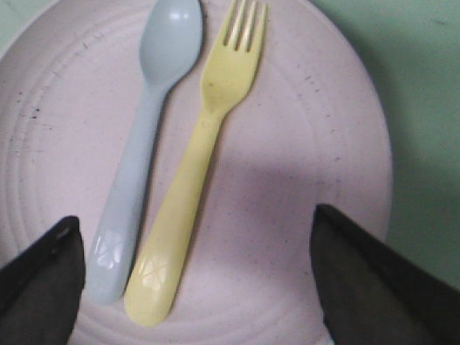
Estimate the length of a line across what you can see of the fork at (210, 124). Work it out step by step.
Real size ≈ 16.2 cm
Edges: (138, 323), (255, 1)
Size in pixels = √((255 − 138)² + (323 − 1)²) = 343 px
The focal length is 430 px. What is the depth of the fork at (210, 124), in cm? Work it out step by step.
Depth = focal length × real size / size in pixels = 430 × 16.2 / 343 = 20.3 cm
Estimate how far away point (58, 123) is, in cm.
22.8
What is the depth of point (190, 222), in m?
0.20
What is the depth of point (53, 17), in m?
0.22
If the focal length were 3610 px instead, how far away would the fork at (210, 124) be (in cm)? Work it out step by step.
Depth = focal length × real size / size in pixels = 3610 × 16.2 / 343 = 170.5 cm
